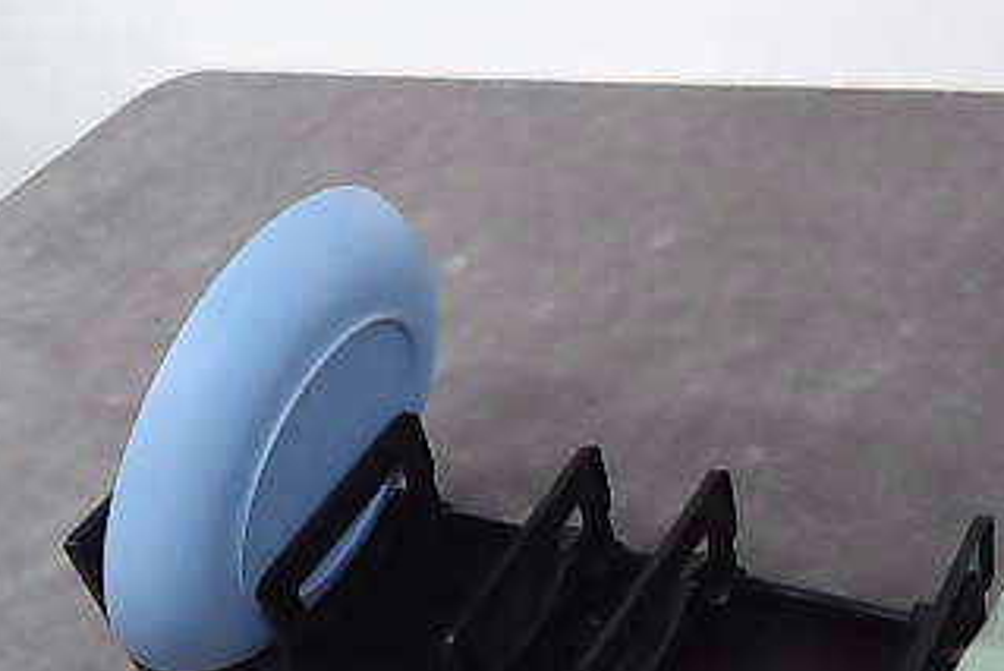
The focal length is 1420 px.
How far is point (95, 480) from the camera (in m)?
0.74
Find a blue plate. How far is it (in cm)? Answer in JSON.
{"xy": [303, 344], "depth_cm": 48.3}
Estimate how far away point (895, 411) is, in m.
0.59
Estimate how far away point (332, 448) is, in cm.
53.0
